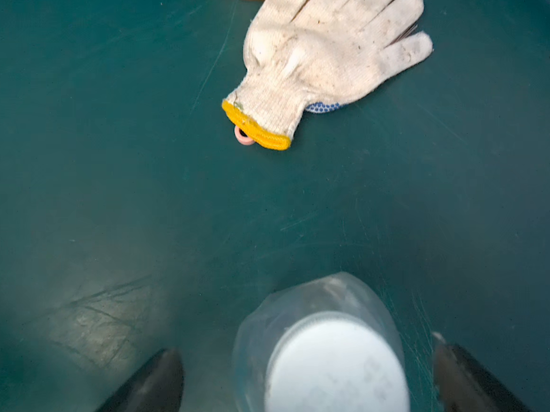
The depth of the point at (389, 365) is 3.3in.
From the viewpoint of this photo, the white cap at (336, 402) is 3.3in away.
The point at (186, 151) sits 11.0in from the camera.
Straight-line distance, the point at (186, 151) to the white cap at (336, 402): 9.2in.
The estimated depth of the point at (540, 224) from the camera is 10.0in.
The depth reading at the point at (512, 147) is 10.6in.
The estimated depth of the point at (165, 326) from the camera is 9.8in.
